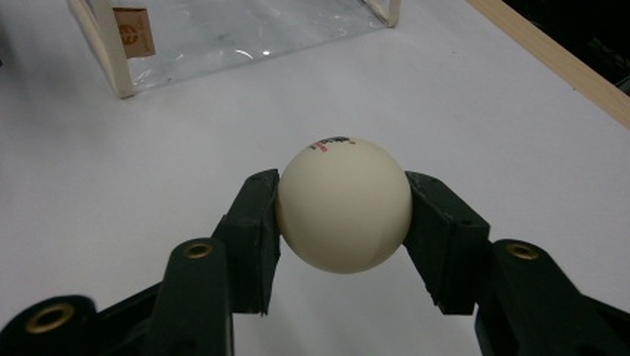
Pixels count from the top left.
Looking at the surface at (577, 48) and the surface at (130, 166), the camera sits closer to the surface at (130, 166).
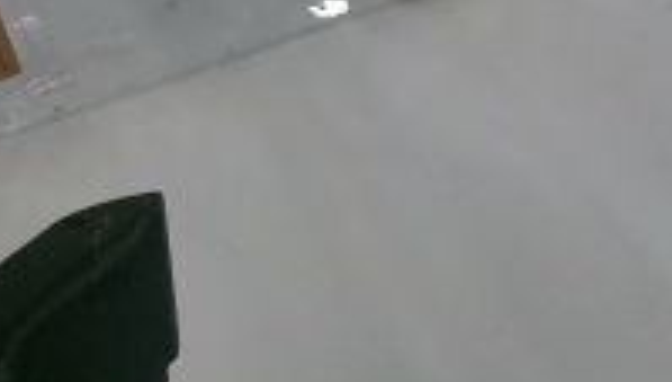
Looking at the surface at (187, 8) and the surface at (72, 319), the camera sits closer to the surface at (72, 319).
